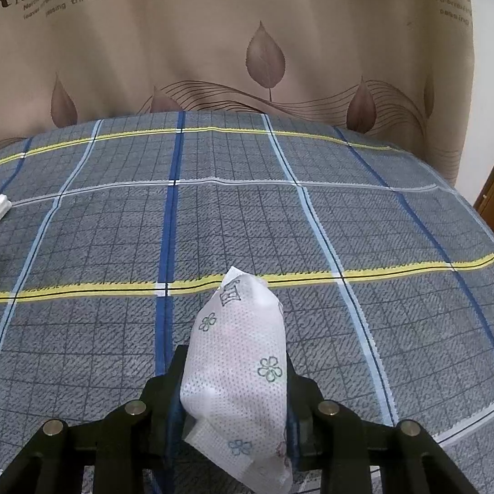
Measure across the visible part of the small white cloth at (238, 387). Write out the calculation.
Actual size: about 3.4 cm
Edges: (180, 390), (286, 385)
Apparent size = sqrt((286 - 180)^2 + (390 - 385)^2) = 106 px
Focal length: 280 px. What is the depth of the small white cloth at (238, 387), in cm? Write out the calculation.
Distance from the camera = focal length * actual size / apparent size = 280 * 3.4 / 106 = 9.0 cm
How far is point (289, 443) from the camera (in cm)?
7.2
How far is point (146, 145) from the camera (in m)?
0.261
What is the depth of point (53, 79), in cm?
22.9
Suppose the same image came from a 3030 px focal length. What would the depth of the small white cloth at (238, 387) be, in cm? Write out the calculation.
Distance from the camera = focal length * actual size / apparent size = 3030 * 3.4 / 106 = 97.2 cm
